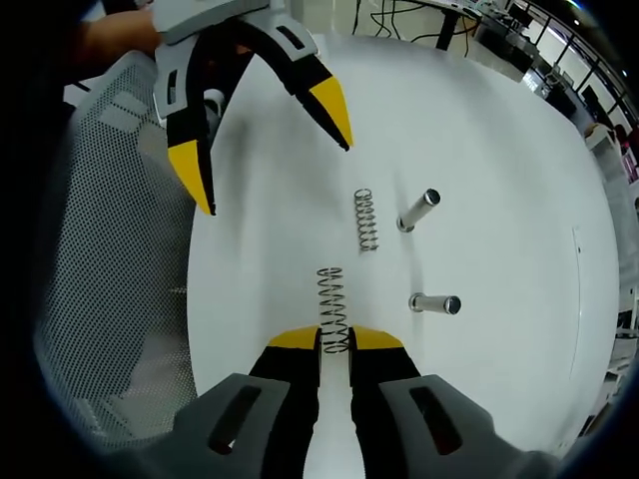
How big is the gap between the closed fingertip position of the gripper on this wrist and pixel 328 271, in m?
0.05

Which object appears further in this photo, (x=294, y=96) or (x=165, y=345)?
(x=294, y=96)

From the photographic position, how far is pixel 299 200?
184 millimetres

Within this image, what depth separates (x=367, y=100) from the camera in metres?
0.22

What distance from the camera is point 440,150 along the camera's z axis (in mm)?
201

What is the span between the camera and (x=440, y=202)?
18.3 cm

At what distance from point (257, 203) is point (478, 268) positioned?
0.717 ft

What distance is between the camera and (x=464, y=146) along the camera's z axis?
205 mm

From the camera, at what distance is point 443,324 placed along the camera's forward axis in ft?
0.50

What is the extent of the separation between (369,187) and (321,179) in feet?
0.15

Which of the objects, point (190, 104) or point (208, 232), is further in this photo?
point (208, 232)

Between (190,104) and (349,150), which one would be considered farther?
(349,150)

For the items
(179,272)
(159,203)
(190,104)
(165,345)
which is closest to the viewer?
(190,104)

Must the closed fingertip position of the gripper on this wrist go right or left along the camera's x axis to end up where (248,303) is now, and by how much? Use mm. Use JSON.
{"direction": "left", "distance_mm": 70}

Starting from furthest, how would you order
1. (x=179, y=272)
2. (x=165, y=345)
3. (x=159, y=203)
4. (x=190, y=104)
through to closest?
(x=179, y=272) > (x=159, y=203) > (x=165, y=345) > (x=190, y=104)

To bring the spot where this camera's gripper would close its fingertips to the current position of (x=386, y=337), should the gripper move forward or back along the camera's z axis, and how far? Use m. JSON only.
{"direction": "back", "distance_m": 0.037}

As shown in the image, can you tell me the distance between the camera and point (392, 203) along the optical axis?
0.18 m

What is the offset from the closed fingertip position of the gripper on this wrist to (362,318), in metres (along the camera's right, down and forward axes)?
(0.023, 0.003, 0.030)

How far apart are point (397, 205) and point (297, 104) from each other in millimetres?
171

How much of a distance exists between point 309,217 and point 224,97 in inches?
9.72

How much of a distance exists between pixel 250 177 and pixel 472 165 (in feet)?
0.81

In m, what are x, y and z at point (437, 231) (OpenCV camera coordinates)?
(0.100, -0.004, 0.175)

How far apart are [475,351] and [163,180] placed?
389mm

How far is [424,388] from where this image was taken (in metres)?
0.05

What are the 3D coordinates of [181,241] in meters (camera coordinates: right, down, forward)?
(-0.185, 0.008, 0.222)

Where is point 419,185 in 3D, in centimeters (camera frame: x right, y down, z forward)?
(8.9, -4.9, 18.8)

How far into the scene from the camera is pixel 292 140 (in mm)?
204
